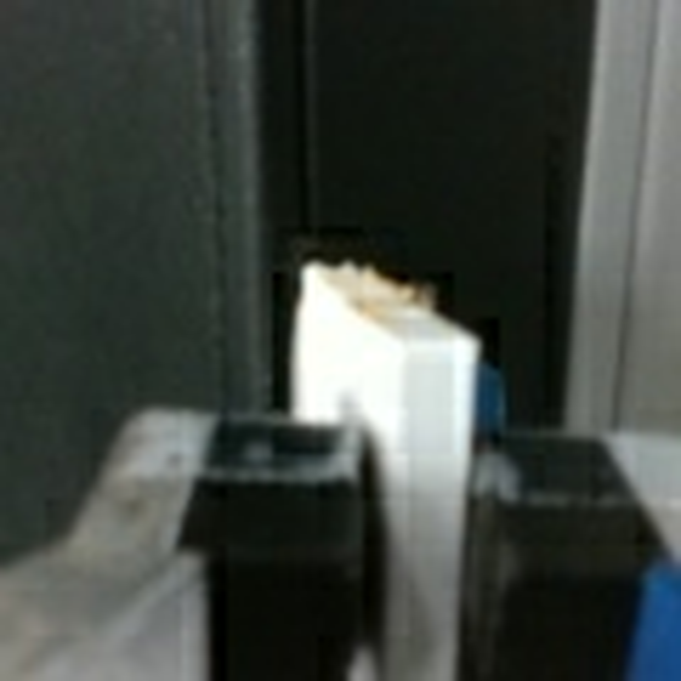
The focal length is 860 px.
The camera sees the spot at pixel <59, 110> at a depth of 3.9 in.
The real-world distance between the spot at pixel <150, 59> and the spot at pixel <207, 53> is approximately 0.4 in.
The Euclidean distance from the spot at pixel <610, 144> to the spot at pixel <309, 42> measures 1.6 in.
Comparing the spot at pixel <275, 87> with the spot at pixel <8, 479>, the nearer to the camera is the spot at pixel <275, 87>.
Along the camera's viewing axis, the spot at pixel <309, 42> is 2.9 in out.
The distance of the spot at pixel <275, 87> from the spot at pixel <59, 110> is about 1.5 in.
From the lens, the spot at pixel <150, 59> is about 3.2 in away.
